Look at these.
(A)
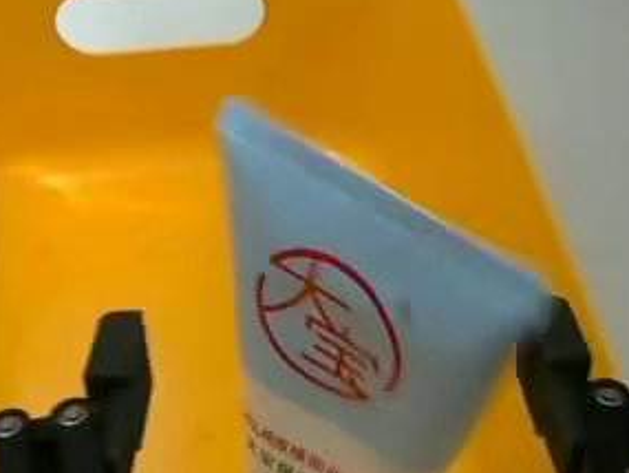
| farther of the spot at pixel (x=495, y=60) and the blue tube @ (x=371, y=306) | the spot at pixel (x=495, y=60) |
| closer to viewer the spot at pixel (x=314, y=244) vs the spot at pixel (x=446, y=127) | the spot at pixel (x=314, y=244) |
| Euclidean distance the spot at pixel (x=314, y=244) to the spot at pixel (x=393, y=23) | 21 centimeters |
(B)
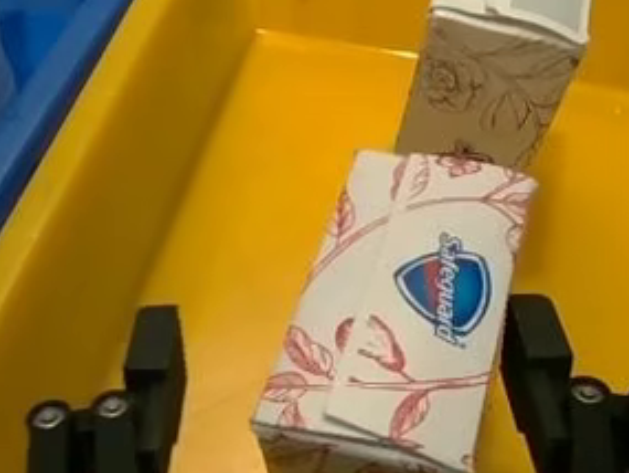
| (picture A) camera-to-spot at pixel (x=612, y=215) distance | 41 centimeters |
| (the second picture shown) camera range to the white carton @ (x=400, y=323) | 15 centimeters |
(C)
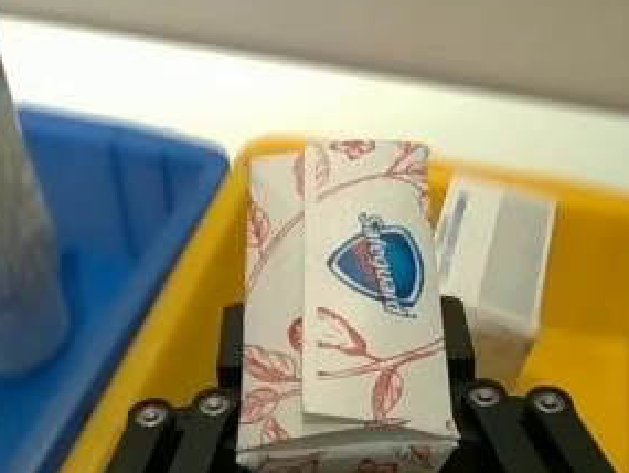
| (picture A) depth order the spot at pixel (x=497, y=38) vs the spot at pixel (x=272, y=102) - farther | the spot at pixel (x=497, y=38) |
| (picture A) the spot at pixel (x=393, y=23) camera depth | 35 centimeters |
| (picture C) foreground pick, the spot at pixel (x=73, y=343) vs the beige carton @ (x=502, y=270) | the beige carton @ (x=502, y=270) |
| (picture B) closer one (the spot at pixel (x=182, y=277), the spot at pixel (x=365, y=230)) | the spot at pixel (x=365, y=230) |
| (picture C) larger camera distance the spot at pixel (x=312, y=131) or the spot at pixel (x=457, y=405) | the spot at pixel (x=312, y=131) |
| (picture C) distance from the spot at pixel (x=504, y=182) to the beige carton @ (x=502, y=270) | 9 centimeters |
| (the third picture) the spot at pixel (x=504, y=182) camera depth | 34 centimeters |
